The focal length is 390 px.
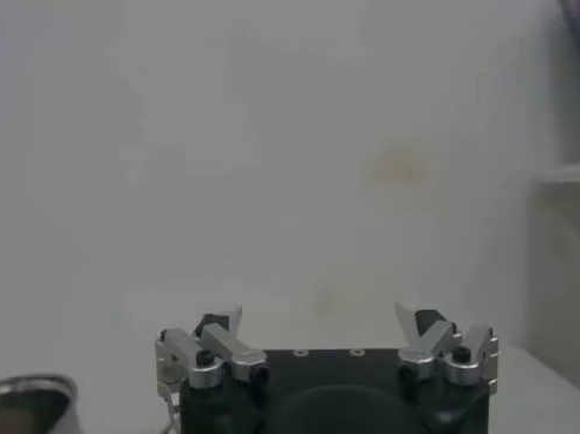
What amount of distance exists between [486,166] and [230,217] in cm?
41.0

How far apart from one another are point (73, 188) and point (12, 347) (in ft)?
0.910

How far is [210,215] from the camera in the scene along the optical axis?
608mm

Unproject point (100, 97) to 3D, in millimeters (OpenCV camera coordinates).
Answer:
(-296, -188, 619)

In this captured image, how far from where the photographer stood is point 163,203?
0.629 m

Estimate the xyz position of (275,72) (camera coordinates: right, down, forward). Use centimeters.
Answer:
(-2.1, -21.9, 59.5)

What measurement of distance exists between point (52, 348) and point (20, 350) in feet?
0.169

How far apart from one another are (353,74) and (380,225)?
0.236 m

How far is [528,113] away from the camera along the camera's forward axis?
0.604 m

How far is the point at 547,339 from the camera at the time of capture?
2.059 ft

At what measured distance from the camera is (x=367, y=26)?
1.958ft

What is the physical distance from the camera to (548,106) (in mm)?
603

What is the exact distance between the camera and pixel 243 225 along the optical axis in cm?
60.6

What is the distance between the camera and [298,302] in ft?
2.016

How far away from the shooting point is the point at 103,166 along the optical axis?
2.075ft

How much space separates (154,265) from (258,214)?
0.626 feet

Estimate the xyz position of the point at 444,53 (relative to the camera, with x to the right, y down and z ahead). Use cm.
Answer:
(24.0, -25.3, 59.8)

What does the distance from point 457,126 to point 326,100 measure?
0.210 m
